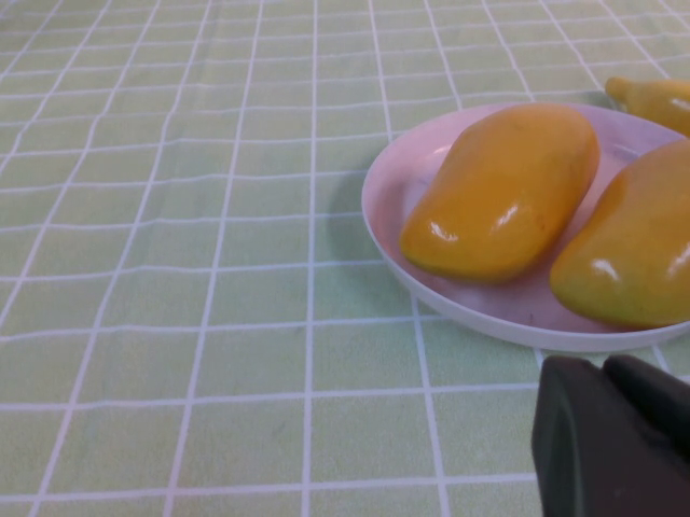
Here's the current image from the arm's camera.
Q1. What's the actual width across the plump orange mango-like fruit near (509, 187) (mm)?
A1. About 64 mm.

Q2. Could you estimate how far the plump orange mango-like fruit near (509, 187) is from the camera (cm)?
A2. It's roughly 27.8 cm from the lens.

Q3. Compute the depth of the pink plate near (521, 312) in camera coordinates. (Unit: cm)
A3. 29.1 cm, roughly.

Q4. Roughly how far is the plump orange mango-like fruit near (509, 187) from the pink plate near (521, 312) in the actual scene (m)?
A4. Approximately 0.056 m.

